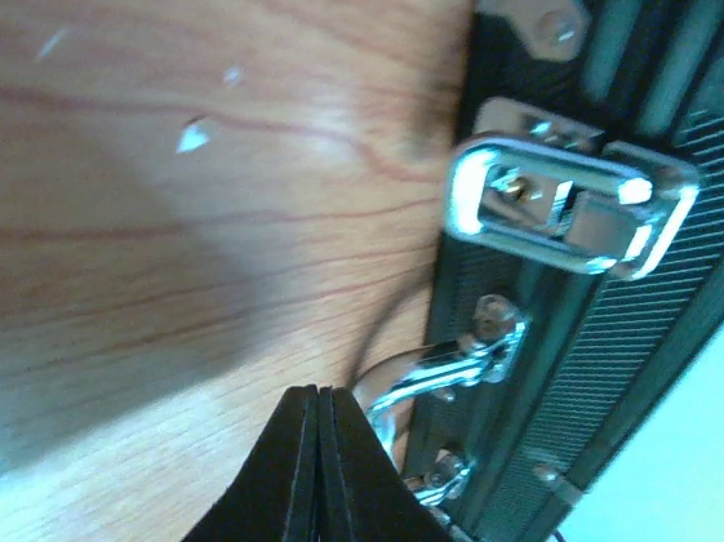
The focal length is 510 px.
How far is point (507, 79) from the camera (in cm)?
9.9
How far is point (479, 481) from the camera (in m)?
0.175
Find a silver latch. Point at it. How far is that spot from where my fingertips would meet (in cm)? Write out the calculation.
Where the fingertips would meet: pixel (319, 416), depth ≈ 9.5 cm
Silver latch: pixel (533, 194), depth ≈ 9.3 cm
Ahead = object depth - fingertip depth = 9.3 - 9.5 = -0.2 cm
Right of the fingertips ≈ 4.0 cm
Down from the fingertips ≈ -4.2 cm
Total distance = sqrt(ahead^2 + right^2 + down^2) = sqrt((-0.2)^2 + 4.0^2 + (-4.2)^2) = 5.8 cm
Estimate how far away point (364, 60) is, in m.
0.082
